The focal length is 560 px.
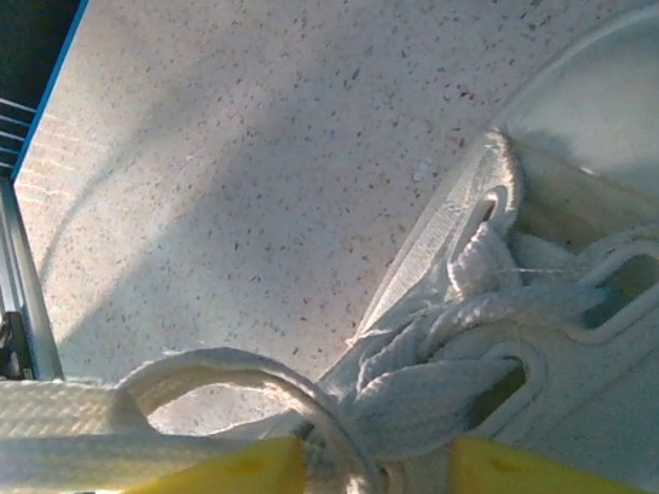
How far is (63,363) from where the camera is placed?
426 millimetres

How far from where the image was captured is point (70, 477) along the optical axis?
83 millimetres

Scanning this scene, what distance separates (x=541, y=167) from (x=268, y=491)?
0.295ft

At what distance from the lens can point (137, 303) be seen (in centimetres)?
35.9

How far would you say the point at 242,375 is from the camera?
0.104 metres

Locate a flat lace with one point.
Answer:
(9, 430)

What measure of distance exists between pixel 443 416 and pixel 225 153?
0.241 m

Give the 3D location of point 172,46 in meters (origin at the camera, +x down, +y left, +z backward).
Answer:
(-0.137, 0.106, -0.389)

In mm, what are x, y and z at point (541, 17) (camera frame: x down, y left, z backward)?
(-78, -72, -186)

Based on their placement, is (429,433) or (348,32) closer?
(429,433)

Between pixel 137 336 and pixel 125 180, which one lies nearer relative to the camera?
pixel 137 336

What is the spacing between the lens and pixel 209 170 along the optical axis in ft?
1.064

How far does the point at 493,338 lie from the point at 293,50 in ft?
0.722

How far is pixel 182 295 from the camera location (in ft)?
1.055

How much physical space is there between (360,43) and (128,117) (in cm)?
23.5

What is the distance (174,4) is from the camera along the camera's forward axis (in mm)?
402

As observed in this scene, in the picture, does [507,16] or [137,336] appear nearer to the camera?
[507,16]

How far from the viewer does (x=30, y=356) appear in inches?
18.67
